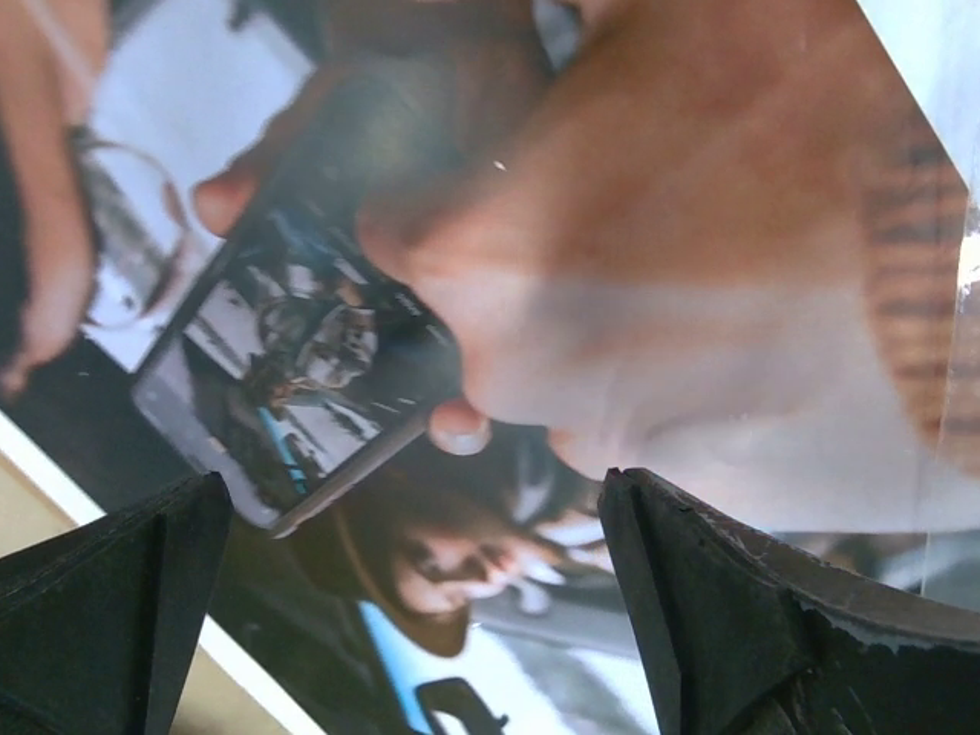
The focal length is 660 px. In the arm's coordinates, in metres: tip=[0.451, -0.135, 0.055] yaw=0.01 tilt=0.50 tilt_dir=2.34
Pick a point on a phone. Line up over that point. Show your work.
Phone: at (297, 374)
Where the gripper would land: (464, 419)
Error right in the image: about -0.048 m
Error up in the image: about 0.005 m
Image right, in the arm's axes = (cos(yaw), sin(yaw)) = (cos(0.01), sin(0.01)) = (1.000, 0.010)
Image up, in the arm's axes = (-sin(yaw), cos(yaw)) = (-0.010, 1.000)
Move = error right * image right + error up * image up = -0.048 * (1.000, 0.010) + 0.005 * (-0.010, 1.000) = (-0.048, 0.005) m
New position = tip + move = (0.451, -0.135) + (-0.048, 0.005) = (0.403, -0.130) m
Distance to move = sqrt((-0.048)^2 + 0.005^2) = 0.048 m
Lined up before the move (within 0.02 m)? 0.048 >= 0.02, so no
